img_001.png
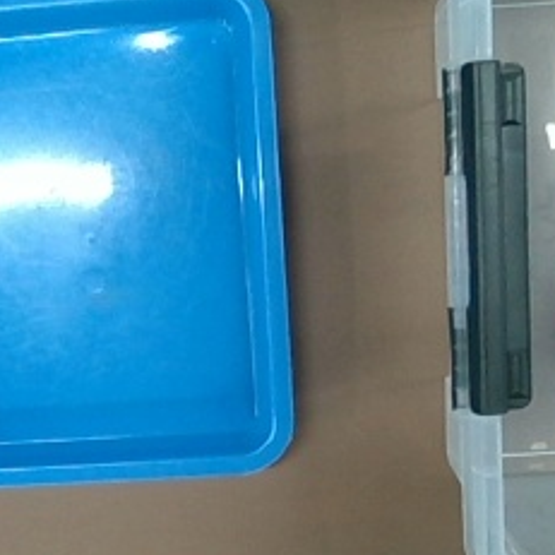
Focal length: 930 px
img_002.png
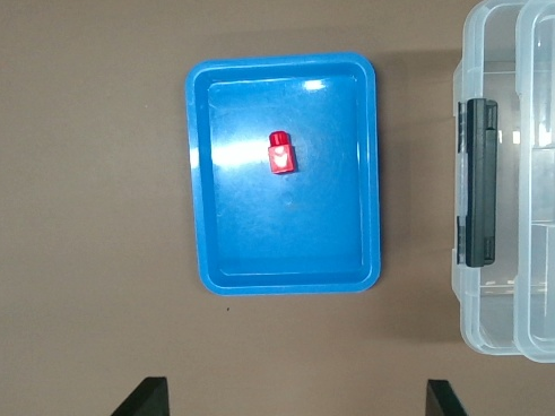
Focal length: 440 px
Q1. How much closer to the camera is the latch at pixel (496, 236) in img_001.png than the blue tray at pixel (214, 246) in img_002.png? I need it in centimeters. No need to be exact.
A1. 19 cm

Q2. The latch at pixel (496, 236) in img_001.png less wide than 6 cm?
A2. Yep

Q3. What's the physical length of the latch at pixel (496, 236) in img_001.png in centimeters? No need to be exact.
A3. ~18 cm

